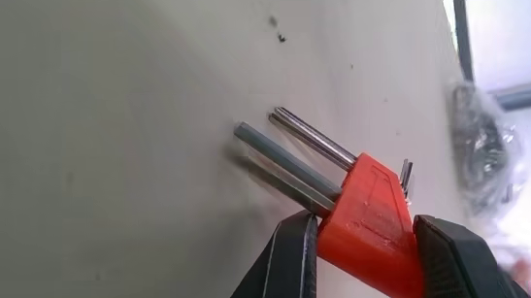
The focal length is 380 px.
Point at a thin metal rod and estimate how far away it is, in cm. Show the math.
Location: (245, 132)
Edge pixels: (236, 126), (338, 196)
Apparent size = √((338 - 236)² + (196 - 126)²) = 124 px
True size ≈ 3.3 cm
Distance from the camera = focal length · true size / apparent size = 380 · 3.3 / 124 = 10.1 cm
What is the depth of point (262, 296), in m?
0.066
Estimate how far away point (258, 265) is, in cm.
7.2
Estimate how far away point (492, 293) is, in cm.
6.4
